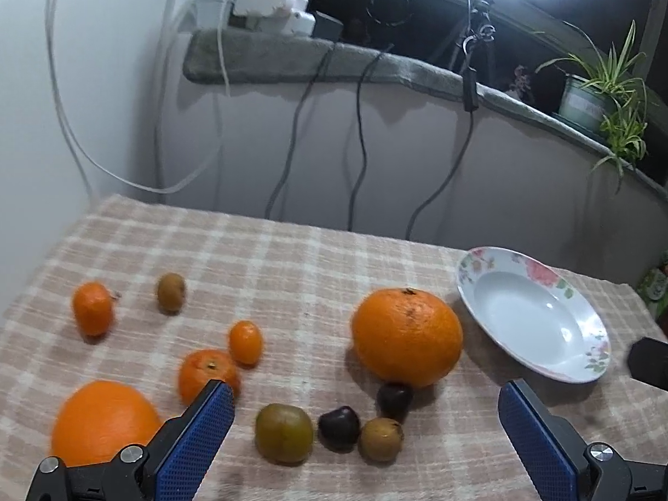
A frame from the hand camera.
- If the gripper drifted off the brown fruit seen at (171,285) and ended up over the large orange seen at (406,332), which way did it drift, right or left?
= right
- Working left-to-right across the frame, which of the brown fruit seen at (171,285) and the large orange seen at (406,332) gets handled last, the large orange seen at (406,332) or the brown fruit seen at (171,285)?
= the large orange
